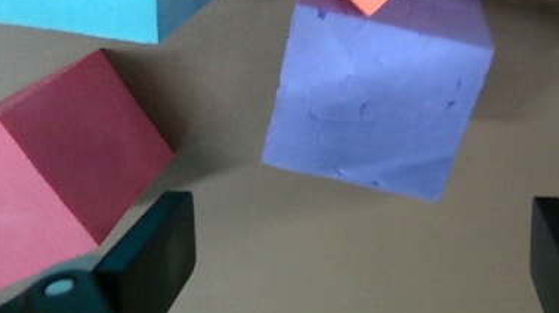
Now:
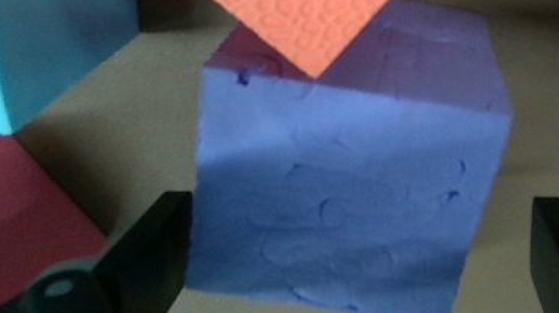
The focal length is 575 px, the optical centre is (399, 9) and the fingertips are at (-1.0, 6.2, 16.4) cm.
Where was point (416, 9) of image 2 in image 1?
out of view
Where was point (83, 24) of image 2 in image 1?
out of view
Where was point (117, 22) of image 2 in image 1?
out of view
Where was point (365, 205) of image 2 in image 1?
[392, 108]
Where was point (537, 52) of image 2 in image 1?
[515, 25]
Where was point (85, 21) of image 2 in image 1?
out of view
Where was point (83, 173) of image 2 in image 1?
[162, 98]
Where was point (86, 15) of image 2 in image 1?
out of view
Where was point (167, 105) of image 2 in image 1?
[234, 49]
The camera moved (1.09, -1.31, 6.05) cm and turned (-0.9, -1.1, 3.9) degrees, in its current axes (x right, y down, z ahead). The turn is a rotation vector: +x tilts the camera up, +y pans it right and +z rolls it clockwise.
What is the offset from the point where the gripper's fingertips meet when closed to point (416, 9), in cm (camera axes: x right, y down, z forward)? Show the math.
Same point in image 1: out of view, so can't triangulate
Estimated depth ≈ 15.9 cm
Right of the camera = (x − centre x) × depth / focal length = (416 − 399) × 15.9 / 575 = 0.5 cm
Down from the camera = (y − centre y) × depth / focal length = (9 − 9) × 15.9 / 575 = 0.0 cm
Offset = (right, down, depth) − fingertips = (0.5, 0.0, 15.9) − (-1.0, 6.2, 16.4) = (1.5, -6.2, -0.5) cm
Between the fingers? no
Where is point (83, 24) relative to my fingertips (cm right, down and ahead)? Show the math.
Same point in image 1: out of view, so can't triangulate
Estimated depth ≈ 14.7 cm
Right of the camera = (x − centre x) × depth / focal length = (83 − 399) × 14.7 / 575 = -8.1 cm
Down from the camera = (y − centre y) × depth / focal length = (24 − 9) × 14.7 / 575 = 0.4 cm
Offset = (right, down, depth) − fingertips = (-8.1, 0.4, 14.7) − (-1.0, 6.2, 16.4) = (-7.1, -5.8, -1.7) cm
Between the fingers? no
